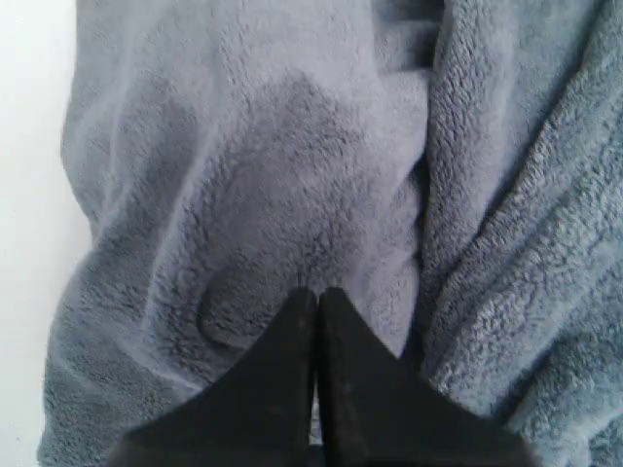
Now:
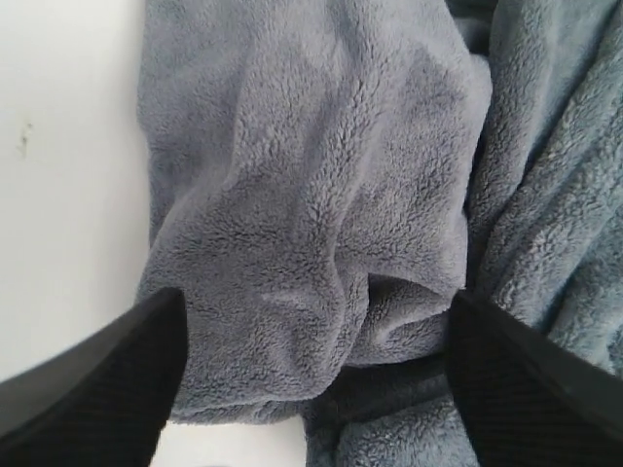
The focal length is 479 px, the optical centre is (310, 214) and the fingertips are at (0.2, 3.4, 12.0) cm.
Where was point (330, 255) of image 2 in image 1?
[187, 338]
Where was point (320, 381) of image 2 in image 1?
out of view
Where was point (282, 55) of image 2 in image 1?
[147, 96]
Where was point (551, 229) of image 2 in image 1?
[503, 298]
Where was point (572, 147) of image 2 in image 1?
[546, 186]
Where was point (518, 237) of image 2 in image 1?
[465, 305]
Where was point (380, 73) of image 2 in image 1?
[239, 116]
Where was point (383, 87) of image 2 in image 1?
[242, 133]
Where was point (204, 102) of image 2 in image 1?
[96, 148]
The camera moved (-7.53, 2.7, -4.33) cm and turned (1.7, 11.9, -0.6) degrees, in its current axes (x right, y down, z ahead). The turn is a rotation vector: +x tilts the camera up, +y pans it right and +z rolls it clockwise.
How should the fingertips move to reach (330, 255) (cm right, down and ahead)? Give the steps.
Match in image 1: (187, 338)
Lens distortion: small
With the camera's turn undone = (187, 338) rotated by (-1.7, -11.9, 0.6) degrees = (70, 362)
Disparity in x = 70 - 330 = -260 px
Pixels from centre = 70 - 310 = -240 px
Depth = (focal length * move right - pixels from centre * move ahead) / disparity = (479 * (-7.53) - (-240) * (-4.33)) / (-260) = (-3606.87 - 1039.2) / (-260) = -4646.07 / (-260) = 17.9 cm
Right of the camera = (x - centre x) * depth / focal length = (330 - 310) * 17.9 / 479 = 0.7 cm
Down from the camera = (y - centre y) * depth / focal length = (255 - 214) * 17.9 / 479 = 1.5 cm
From the fingertips = (right, down, depth) - fingertips = (0.7, 1.5, 17.9) - (0.2, 3.4, 12.0) = (0.5, -1.9, 5.9) cm
Between the fingers? no
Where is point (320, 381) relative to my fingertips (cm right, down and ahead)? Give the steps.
Match in image 1: out of view, so can't triangulate
Depth: about 20.7 cm
Right of the camera = (x - centre x) * depth / focal length = (320 - 310) * 20.7 / 479 = 0.4 cm
Down from the camera = (y - centre y) * depth / focal length = (381 - 214) * 20.7 / 479 = 7.2 cm
From the fingertips = (right, down, depth) - fingertips = (0.4, 7.2, 20.7) - (0.2, 3.4, 12.0) = (0.2, 3.8, 8.7) cm
Between the fingers? no
